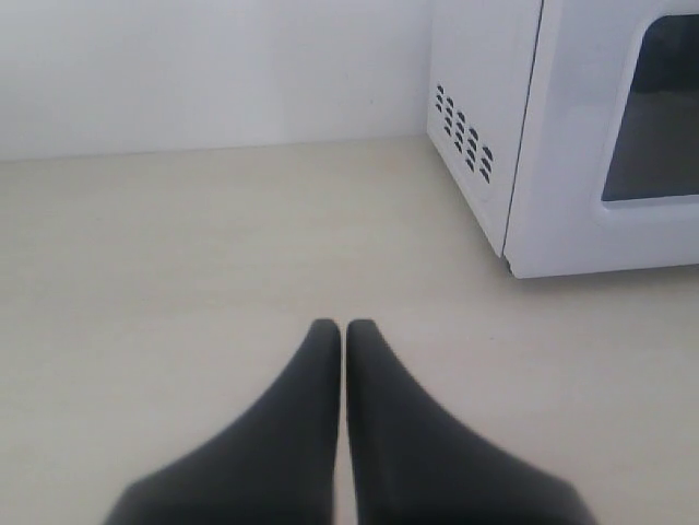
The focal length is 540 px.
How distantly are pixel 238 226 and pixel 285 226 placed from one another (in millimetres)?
45

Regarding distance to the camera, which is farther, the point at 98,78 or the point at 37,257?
the point at 98,78

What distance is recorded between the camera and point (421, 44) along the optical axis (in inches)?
23.32

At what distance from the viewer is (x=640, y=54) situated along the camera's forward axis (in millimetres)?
321

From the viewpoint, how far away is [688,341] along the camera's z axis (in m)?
0.364

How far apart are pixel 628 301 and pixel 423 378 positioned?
0.173 meters

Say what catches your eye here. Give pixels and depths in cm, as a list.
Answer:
- vented side wall (470, 121): 47.2 cm

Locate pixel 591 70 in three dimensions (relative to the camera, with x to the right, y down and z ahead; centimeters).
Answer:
(14.2, -9.8, 31.6)

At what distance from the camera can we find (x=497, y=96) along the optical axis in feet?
1.310

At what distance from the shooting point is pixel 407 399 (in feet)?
0.266

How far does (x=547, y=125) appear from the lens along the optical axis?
0.328 meters

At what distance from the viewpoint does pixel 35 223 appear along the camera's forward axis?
0.525m

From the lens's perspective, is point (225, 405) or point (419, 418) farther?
point (225, 405)

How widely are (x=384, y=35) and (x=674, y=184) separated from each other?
1.082ft

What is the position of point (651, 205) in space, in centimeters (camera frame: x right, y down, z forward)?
(21.6, -2.4, 38.7)

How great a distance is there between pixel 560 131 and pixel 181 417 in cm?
29.1

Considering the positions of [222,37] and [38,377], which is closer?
[38,377]

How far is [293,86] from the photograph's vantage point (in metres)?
0.608
